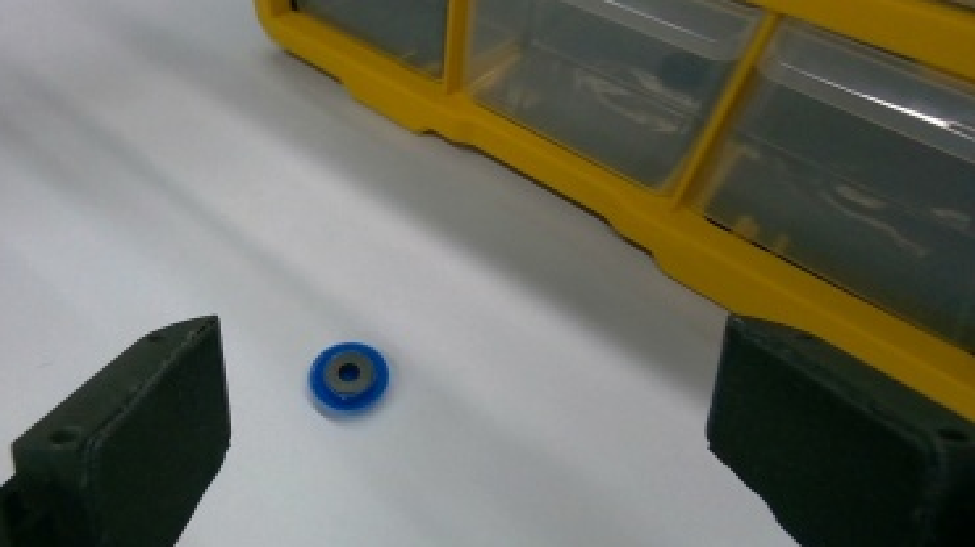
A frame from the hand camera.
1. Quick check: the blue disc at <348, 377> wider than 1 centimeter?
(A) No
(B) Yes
B
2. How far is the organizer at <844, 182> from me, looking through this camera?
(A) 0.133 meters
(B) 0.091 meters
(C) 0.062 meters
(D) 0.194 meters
D
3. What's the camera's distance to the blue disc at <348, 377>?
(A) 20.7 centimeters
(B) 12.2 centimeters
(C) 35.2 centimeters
A
